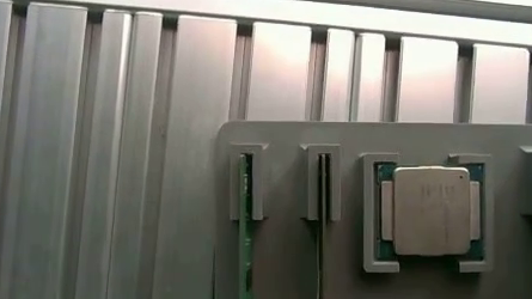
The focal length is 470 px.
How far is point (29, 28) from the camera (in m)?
0.248
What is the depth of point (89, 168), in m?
0.248
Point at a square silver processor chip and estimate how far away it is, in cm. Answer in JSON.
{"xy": [430, 195], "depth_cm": 22.7}
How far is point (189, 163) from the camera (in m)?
0.248
